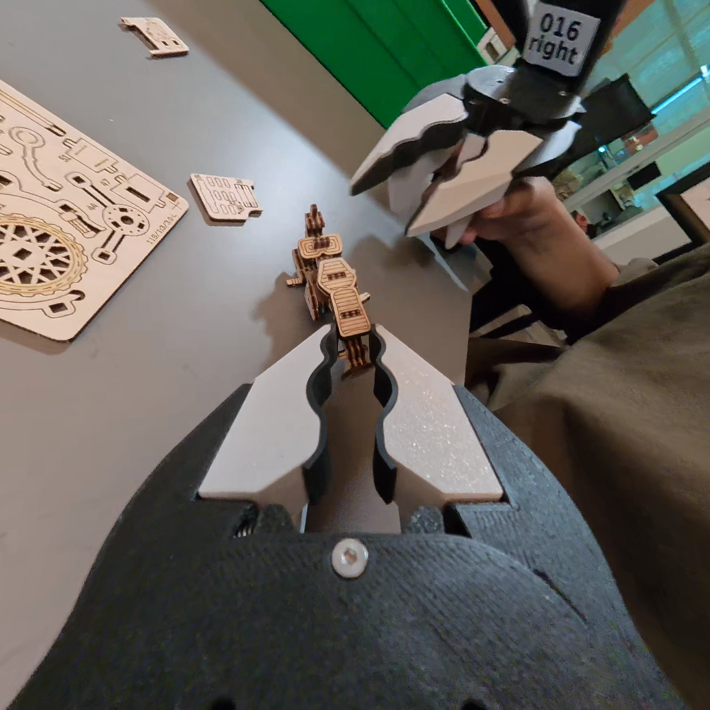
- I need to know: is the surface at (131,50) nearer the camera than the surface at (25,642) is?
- no
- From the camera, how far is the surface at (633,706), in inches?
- 1.4 inches
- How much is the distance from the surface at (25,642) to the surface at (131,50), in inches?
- 10.5 inches
